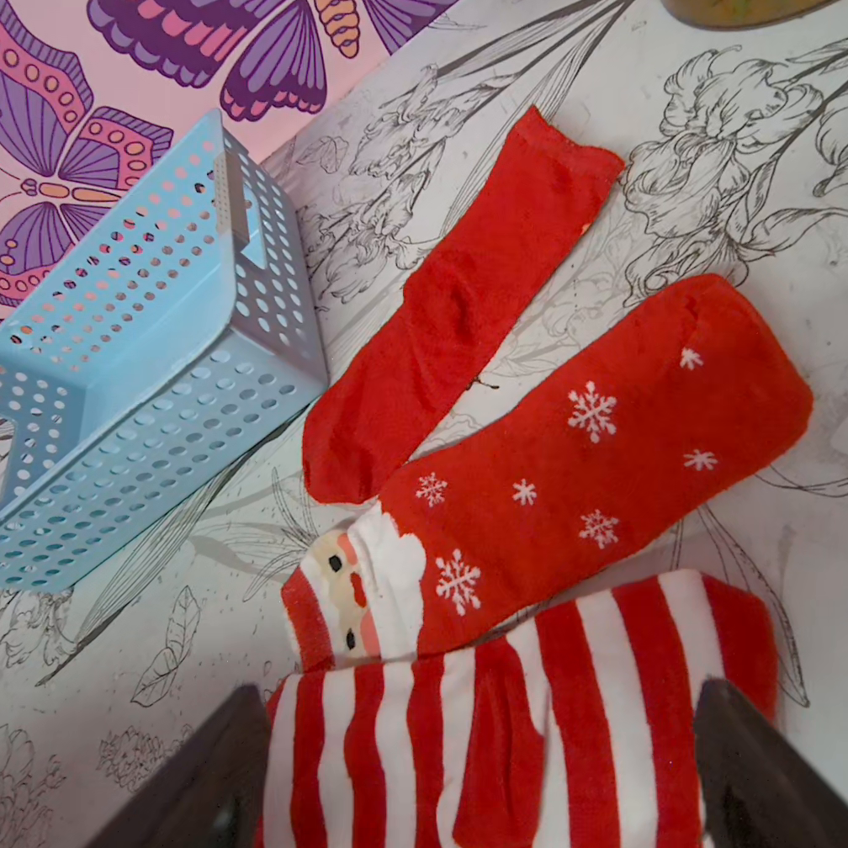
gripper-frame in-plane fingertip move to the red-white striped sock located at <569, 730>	right by 3 centimetres, then down by 9 centimetres
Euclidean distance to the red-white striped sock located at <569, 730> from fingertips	11 centimetres
